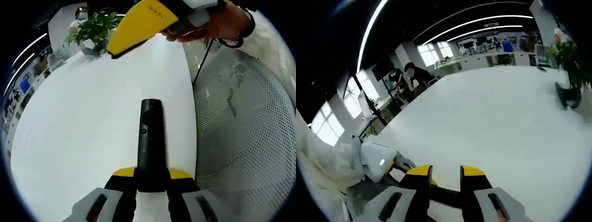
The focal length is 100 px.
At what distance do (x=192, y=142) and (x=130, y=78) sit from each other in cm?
21.7

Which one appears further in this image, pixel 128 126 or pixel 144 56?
pixel 144 56

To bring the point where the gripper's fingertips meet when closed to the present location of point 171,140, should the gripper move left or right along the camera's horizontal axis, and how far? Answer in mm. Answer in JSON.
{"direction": "right", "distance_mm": 32}

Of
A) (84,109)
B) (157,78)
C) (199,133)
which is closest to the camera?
(199,133)

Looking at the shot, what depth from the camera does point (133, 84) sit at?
228 mm

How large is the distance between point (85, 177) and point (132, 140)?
106 mm

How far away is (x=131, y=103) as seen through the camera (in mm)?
192

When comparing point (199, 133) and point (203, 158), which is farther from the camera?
point (199, 133)

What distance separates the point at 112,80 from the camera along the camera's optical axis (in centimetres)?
24.3

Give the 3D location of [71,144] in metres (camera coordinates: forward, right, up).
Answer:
(0.138, -0.158, -0.051)

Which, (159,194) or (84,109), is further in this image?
(84,109)

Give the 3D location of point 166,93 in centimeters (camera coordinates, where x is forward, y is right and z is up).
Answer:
(20.9, 3.0, 5.4)

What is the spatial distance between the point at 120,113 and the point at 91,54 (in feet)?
1.475

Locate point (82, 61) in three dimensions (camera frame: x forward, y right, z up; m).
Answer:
(0.394, -0.420, 0.336)

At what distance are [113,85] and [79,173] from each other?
8.38 inches

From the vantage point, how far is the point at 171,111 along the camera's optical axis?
0.597 ft

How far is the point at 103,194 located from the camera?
0.048 m

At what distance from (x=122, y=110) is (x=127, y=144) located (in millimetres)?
71

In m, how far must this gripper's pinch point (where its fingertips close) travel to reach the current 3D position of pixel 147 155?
0.010

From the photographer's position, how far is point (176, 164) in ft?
0.421

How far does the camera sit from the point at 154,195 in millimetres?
101

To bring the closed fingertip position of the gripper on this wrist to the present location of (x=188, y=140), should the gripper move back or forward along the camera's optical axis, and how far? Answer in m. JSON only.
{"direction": "forward", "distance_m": 0.025}

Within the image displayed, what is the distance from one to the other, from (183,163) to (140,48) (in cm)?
53.1

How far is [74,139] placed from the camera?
0.144m

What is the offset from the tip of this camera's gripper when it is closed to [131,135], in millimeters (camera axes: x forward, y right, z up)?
(30, -32, 23)

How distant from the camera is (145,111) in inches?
5.76

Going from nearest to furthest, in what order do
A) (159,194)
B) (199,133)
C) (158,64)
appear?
(159,194), (199,133), (158,64)
